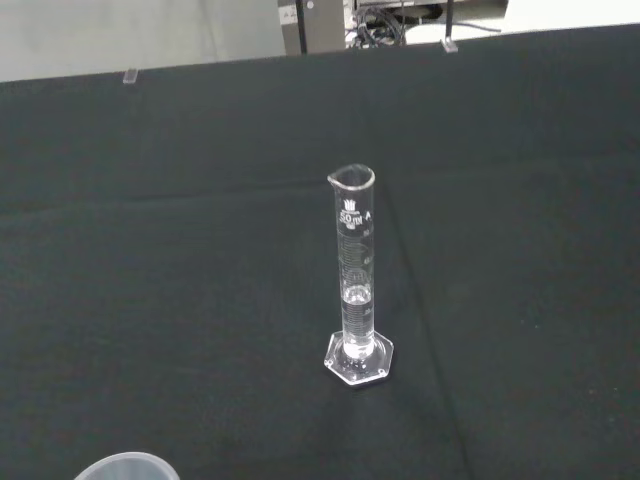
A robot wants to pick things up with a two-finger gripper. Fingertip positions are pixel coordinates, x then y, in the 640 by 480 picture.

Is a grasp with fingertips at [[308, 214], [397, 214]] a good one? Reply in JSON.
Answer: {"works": true}

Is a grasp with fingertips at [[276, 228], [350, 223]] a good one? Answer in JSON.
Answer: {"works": false, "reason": "finger_hits_object"}

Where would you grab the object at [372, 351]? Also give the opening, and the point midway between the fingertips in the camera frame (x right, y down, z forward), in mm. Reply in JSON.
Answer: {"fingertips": [[316, 210], [389, 208]], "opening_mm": 50, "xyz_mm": [21, -22, 423]}

